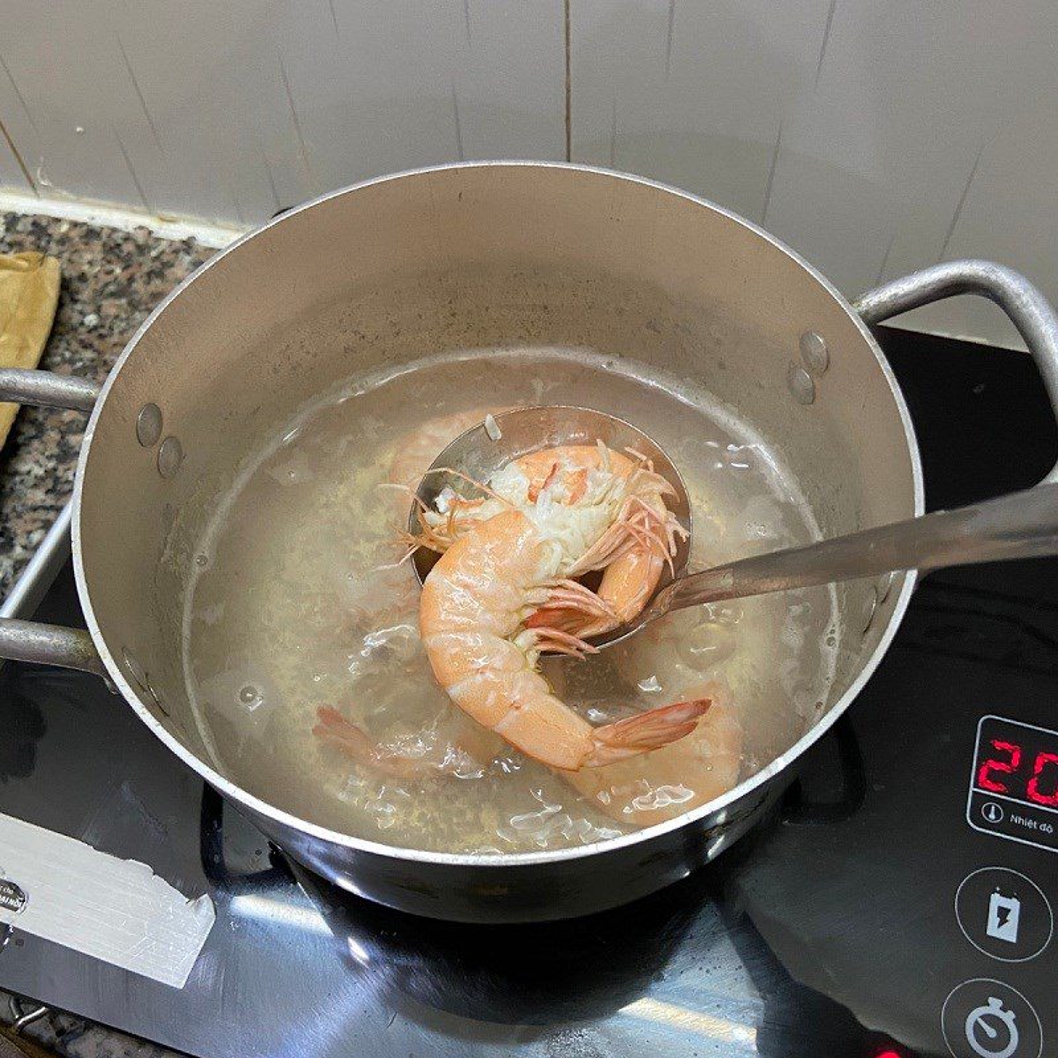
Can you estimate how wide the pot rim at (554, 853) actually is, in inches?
8.5
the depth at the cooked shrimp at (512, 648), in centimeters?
48.6
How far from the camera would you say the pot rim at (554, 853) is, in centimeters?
38.0
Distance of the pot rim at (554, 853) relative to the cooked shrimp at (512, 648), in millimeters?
114
